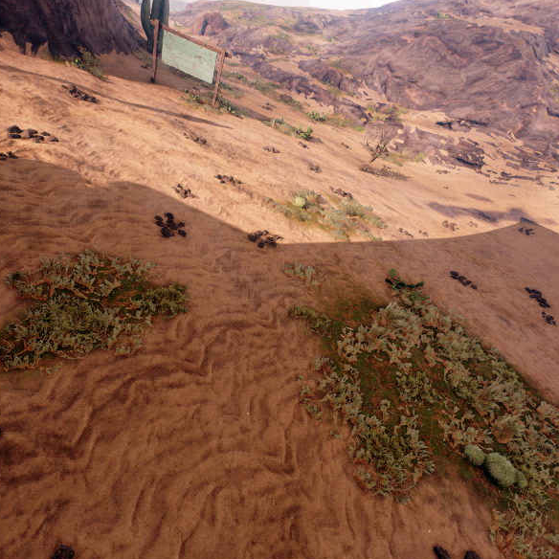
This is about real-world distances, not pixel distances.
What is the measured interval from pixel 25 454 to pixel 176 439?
3.96 feet

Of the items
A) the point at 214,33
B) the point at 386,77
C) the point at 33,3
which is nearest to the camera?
the point at 33,3

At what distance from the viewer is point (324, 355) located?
4574mm

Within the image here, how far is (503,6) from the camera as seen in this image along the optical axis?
3412 cm

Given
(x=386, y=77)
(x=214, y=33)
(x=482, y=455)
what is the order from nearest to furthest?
1. (x=482, y=455)
2. (x=386, y=77)
3. (x=214, y=33)

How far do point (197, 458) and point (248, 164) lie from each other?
902 centimetres

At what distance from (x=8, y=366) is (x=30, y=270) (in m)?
1.49

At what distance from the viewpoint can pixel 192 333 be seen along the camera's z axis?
13.0 feet

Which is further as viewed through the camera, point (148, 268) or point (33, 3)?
point (33, 3)

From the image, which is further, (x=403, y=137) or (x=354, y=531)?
(x=403, y=137)

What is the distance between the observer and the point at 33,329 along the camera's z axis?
3198 millimetres

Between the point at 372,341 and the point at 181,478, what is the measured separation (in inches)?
140

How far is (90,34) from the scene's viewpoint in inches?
544

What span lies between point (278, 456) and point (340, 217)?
22.9ft

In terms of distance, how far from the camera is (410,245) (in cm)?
940

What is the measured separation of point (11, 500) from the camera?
7.06 ft

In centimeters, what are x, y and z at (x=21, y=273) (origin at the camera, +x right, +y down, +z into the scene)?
(-315, -7, 363)

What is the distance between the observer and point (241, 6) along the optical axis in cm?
4598

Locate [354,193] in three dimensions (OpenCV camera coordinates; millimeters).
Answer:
(2769, -3162, 11573)

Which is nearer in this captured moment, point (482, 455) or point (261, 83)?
point (482, 455)

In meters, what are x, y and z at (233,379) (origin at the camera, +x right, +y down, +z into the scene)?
(-0.57, 1.22, 3.67)

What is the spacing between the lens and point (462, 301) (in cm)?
781

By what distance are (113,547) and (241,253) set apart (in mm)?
4492
